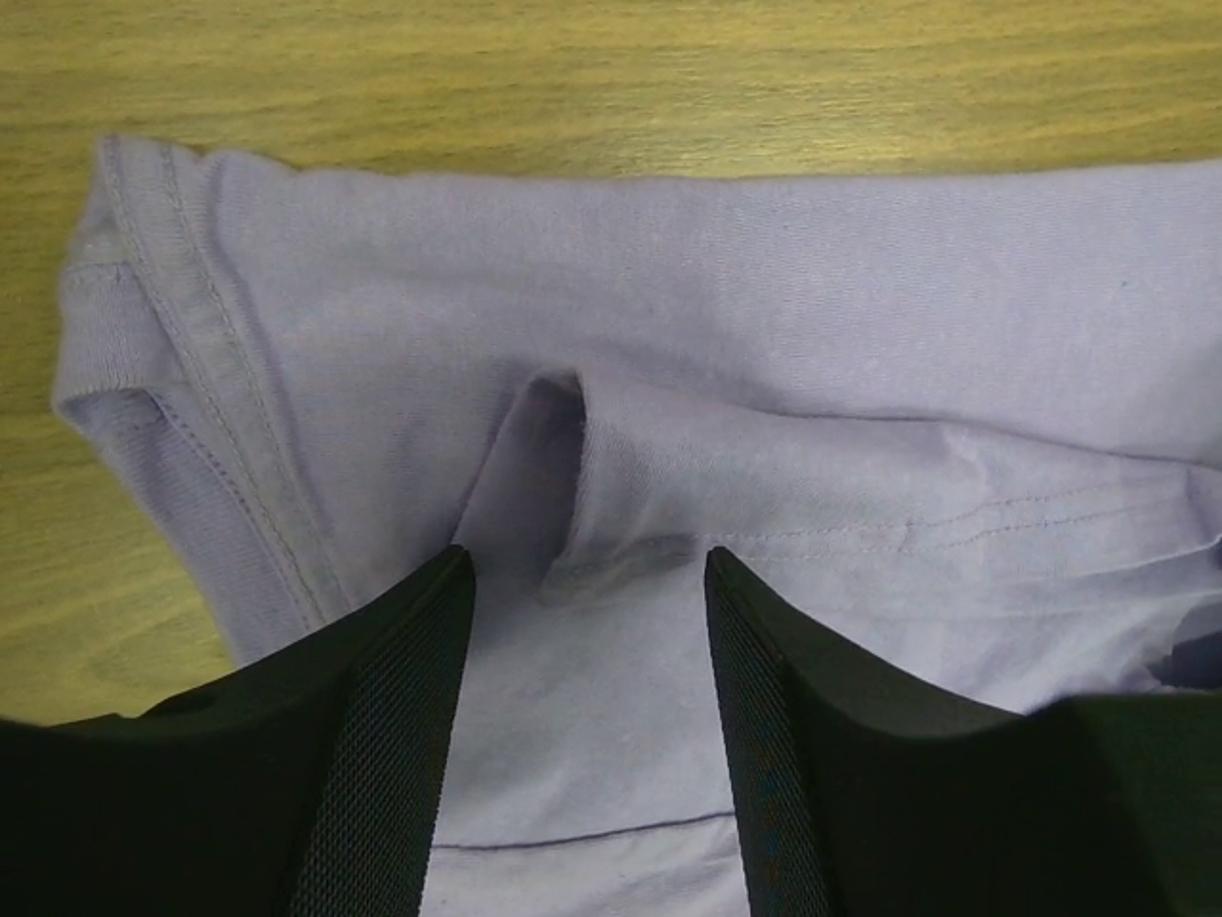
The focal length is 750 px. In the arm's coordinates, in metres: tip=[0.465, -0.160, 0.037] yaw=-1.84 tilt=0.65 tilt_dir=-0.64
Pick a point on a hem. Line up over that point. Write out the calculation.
Hem: pixel (587, 562)
Where the gripper would land: (584, 561)
Gap right in the image ≈ 0.000 m
Gap up in the image ≈ 0.000 m
Image right, in the arm's axes = (cos(yaw), sin(yaw)) = (cos(-1.84), sin(-1.84)) = (-0.266, -0.964)
Image up, in the arm's axes = (-sin(yaw), cos(yaw)) = (0.964, -0.266)
Move = gap right * image right + gap up * image up = 0.000 * (-0.266, -0.964) + 0.000 * (0.964, -0.266) = (0.000, 0.000) m
Target = tip + move = (0.465, -0.160) + (0.000, 0.000) = (0.465, -0.160) m
Distance to move = sqrt(0.000^2 + 0.000^2) = 0.000 m
Lined up before moving (within 0.02 m)? 0.000 < 0.02, so yes
